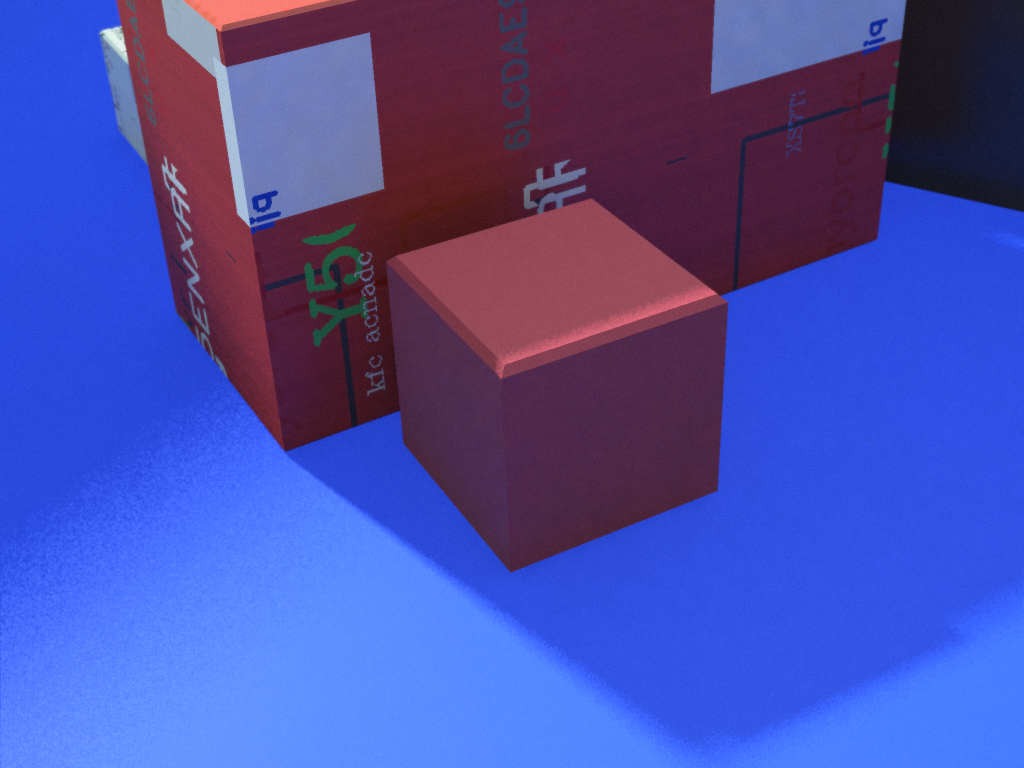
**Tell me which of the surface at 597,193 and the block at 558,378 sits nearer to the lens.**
the block at 558,378

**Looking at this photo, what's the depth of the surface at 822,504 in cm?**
28.7 cm

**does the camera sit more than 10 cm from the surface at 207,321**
yes

